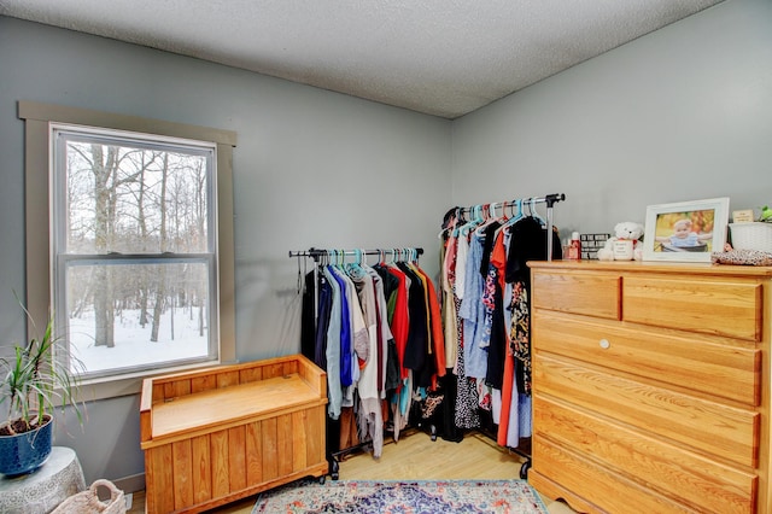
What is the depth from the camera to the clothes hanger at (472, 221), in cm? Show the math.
Opposite edges: (470, 206), (470, 232)
Actual size parallel to the image plane: about 18.5 cm
Size in pixels = 232 - 206 = 26 px
Focal length: about 370 px
Depth = focal length * actual size / size in pixels = 370 * 18.5 / 26 = 263.3 cm
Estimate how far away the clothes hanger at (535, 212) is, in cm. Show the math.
Opposite edges: (537, 197), (540, 223)
Actual size parallel to the image plane: about 16.1 cm
Size in pixels = sqrt((540 - 537)^2 + (223 - 197)^2) = 26 px
Depth = focal length * actual size / size in pixels = 370 * 16.1 / 26 = 229.1 cm
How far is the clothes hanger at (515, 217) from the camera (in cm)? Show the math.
Opposite edges: (520, 198), (509, 227)
Actual size parallel to the image plane: about 19.1 cm
Size in pixels = sqrt((520 - 509)^2 + (227 - 198)^2) = 31 px
Depth = focal length * actual size / size in pixels = 370 * 19.1 / 31 = 228.0 cm
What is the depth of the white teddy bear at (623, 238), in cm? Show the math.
Opposite edges: (597, 251), (641, 251)
Actual size parallel to the image plane: about 23.4 cm
Size in pixels = 641 - 597 = 44 px
Depth = focal length * actual size / size in pixels = 370 * 23.4 / 44 = 196.8 cm
